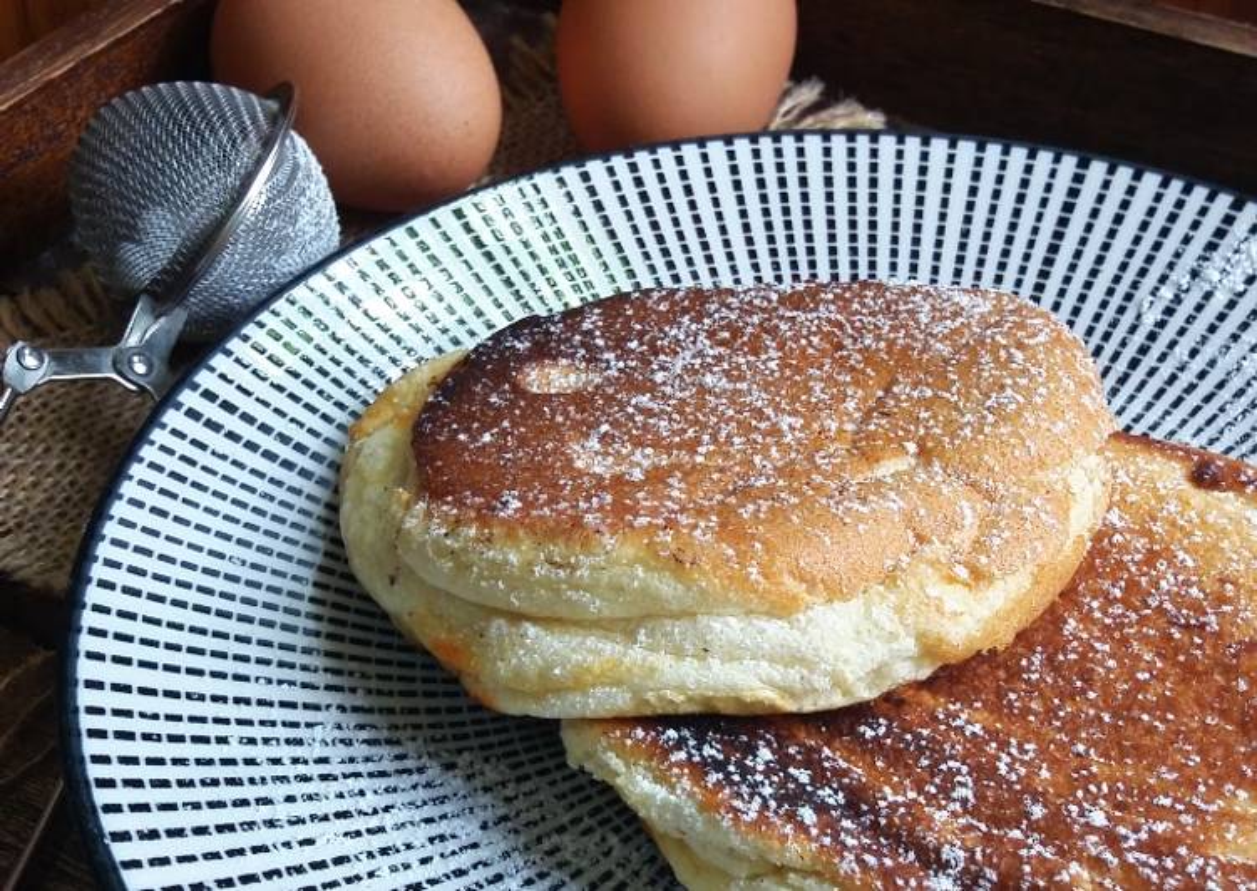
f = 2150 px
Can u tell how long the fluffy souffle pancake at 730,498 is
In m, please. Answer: 0.104 m
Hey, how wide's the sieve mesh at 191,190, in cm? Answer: 4.7 cm
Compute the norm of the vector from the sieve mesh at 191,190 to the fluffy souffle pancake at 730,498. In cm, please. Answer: 13.9 cm
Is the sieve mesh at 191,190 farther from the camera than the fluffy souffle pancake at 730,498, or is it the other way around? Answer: the sieve mesh
